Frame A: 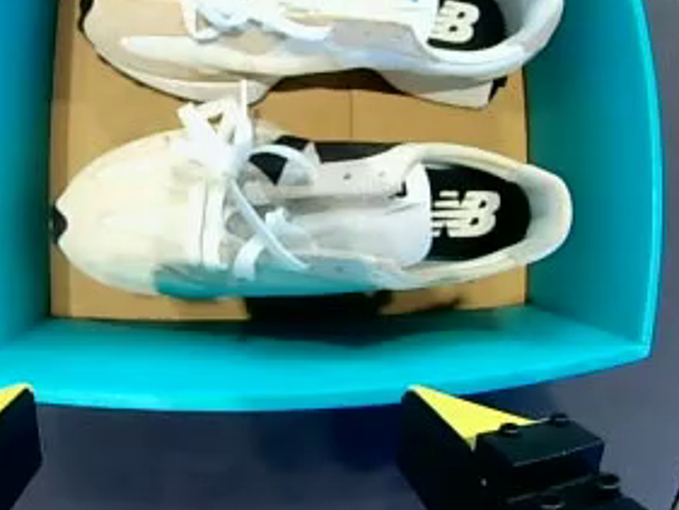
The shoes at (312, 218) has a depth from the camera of 24.0 centimetres.
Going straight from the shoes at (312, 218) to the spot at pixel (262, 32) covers 10.1 centimetres.
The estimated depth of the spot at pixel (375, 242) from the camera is 24.1 centimetres.
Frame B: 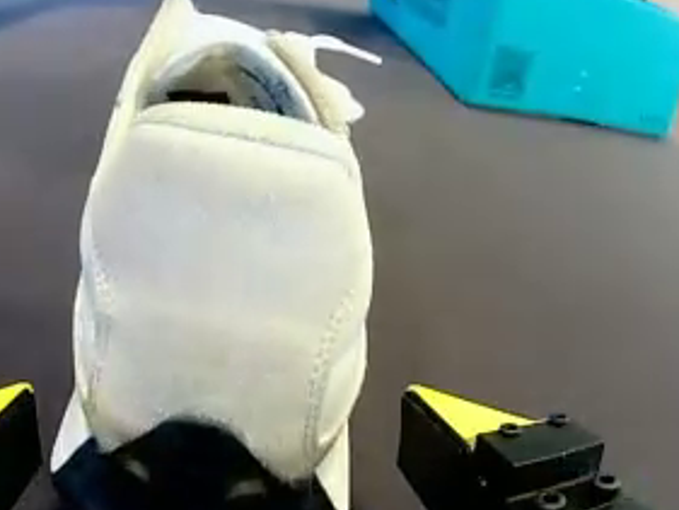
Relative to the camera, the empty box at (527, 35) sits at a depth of 40.6 centimetres.
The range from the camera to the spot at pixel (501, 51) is 41.4 centimetres.
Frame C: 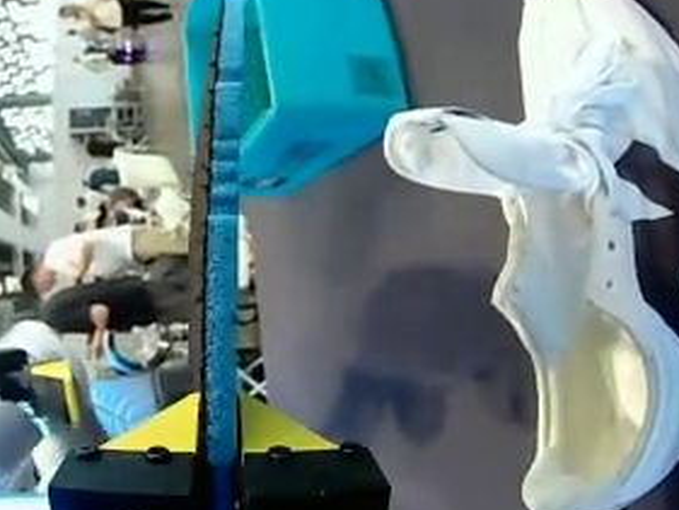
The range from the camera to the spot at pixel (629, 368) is 20.9 centimetres.
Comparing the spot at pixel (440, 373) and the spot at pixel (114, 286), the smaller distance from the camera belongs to the spot at pixel (440, 373).
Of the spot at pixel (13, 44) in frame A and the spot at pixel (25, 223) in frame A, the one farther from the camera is the spot at pixel (25, 223) in frame A.
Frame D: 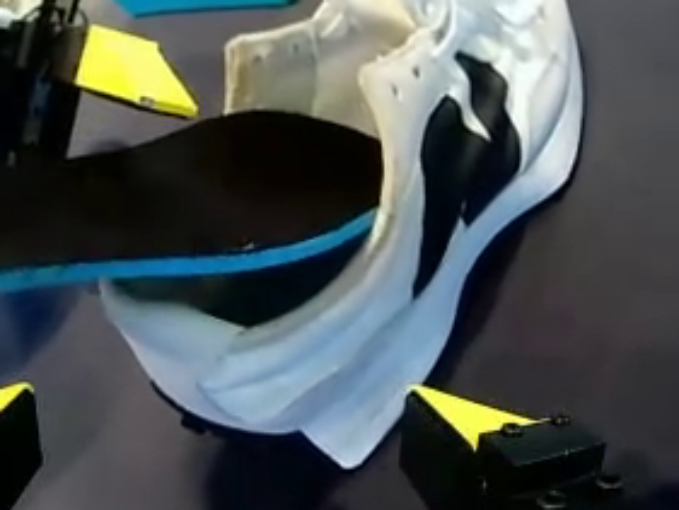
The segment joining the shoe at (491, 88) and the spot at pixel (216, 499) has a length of 22.4 centimetres.
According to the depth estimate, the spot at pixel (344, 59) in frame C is 44.9 centimetres from the camera.
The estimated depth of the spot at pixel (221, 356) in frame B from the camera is 7.8 centimetres.
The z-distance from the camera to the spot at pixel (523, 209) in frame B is 31.7 centimetres.
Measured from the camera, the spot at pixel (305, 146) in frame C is 53.5 centimetres away.
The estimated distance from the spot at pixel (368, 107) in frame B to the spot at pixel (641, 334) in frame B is 26.7 centimetres.
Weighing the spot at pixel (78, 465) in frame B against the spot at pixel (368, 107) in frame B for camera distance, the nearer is the spot at pixel (78, 465) in frame B.
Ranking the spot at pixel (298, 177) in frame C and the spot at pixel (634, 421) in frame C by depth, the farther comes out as the spot at pixel (298, 177) in frame C.
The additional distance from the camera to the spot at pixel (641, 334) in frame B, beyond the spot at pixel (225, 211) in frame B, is 16.9 centimetres.
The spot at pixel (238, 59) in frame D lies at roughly 18.1 centimetres from the camera.
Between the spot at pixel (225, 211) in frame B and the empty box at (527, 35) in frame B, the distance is 42.6 centimetres.
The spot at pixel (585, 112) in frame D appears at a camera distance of 23.6 centimetres.
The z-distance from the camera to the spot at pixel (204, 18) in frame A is 23.1 centimetres.
